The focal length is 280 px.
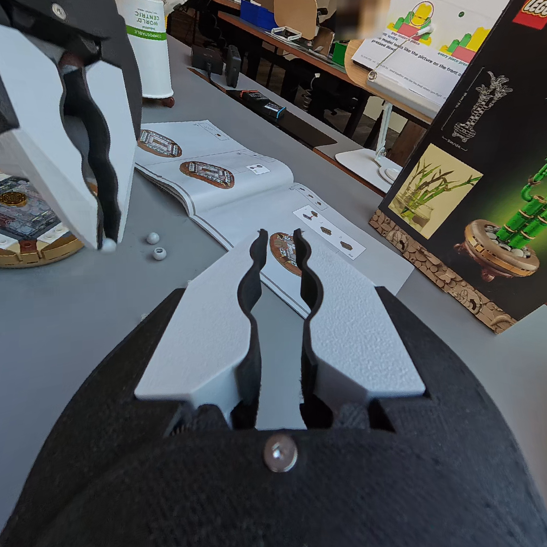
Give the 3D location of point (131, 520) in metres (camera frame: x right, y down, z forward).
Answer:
(-0.021, 0.037, 0.046)

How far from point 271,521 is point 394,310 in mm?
60

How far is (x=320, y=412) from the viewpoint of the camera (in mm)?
188

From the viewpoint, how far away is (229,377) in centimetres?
7.0

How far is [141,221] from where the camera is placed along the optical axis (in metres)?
0.26

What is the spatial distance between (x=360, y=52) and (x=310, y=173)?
19.4cm

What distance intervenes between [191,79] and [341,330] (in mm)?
676

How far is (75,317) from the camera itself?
7.28 inches

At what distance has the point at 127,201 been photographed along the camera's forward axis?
173 mm

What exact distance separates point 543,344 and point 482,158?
0.22 m

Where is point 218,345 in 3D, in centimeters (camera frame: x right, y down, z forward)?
(-1.4, 1.9, 7.7)

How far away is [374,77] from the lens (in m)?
0.39

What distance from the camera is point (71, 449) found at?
2.30 inches

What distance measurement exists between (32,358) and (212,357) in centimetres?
14.9

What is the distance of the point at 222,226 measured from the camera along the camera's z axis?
0.28 metres

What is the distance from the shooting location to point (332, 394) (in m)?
0.07

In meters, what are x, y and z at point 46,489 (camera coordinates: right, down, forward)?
(-0.039, 0.037, 0.053)

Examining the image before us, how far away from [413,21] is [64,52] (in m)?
0.44
